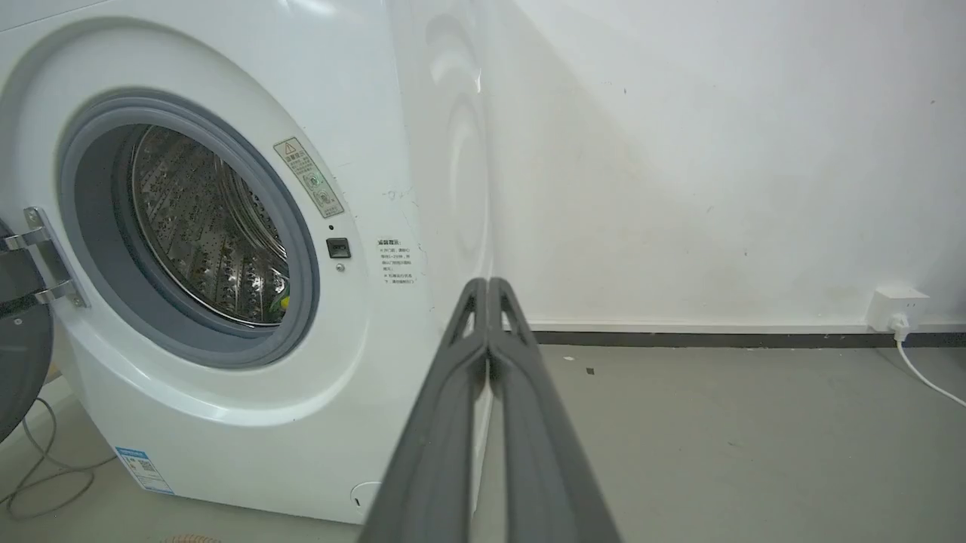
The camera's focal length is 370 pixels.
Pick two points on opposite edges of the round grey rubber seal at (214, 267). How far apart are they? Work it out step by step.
Real span ≈ 33.2 cm
Opposite edges: (89, 107), (283, 355)
Span in the image = sqrt((283 - 89)^2 + (355 - 107)^2) = 315 px
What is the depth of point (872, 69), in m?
0.643
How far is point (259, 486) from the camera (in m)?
0.573
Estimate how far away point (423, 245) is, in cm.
35.0
